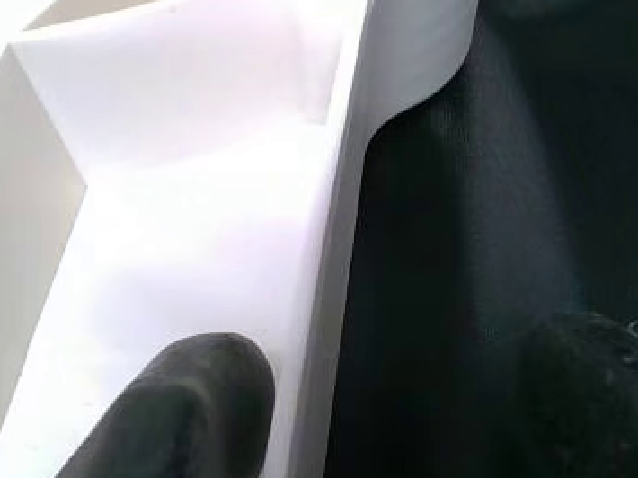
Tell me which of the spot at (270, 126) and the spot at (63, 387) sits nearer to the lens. The spot at (63, 387)
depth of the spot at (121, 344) 14.0 cm
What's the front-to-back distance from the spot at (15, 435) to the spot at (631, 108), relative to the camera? 3.5 cm
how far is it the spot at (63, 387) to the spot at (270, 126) 6.7 cm
